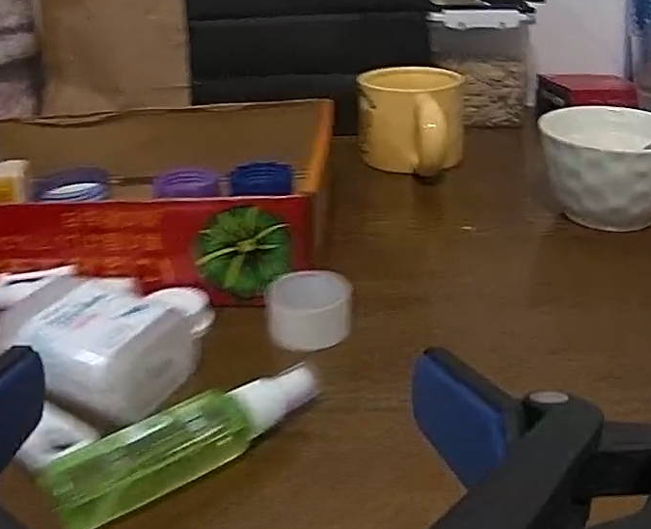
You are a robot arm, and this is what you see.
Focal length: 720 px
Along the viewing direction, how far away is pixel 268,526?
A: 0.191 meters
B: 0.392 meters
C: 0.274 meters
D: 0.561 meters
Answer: C
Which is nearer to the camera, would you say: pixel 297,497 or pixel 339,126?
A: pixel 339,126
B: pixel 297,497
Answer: B
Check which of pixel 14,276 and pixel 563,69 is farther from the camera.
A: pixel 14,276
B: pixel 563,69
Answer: B
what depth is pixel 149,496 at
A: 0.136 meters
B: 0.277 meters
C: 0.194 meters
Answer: B
